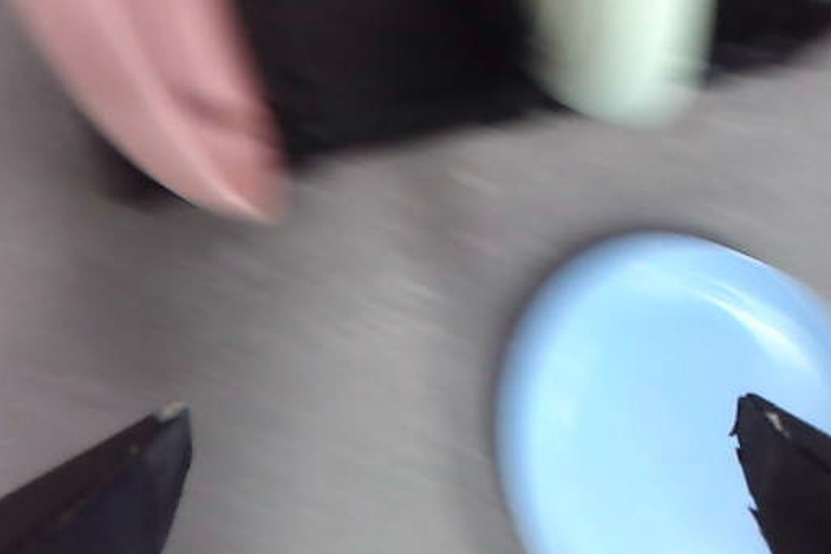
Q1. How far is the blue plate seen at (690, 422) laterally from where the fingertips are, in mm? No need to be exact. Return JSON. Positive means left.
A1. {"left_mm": -113}

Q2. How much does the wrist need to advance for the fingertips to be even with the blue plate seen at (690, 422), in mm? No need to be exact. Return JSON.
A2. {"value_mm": 215}

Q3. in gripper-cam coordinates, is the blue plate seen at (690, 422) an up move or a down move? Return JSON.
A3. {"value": "down"}

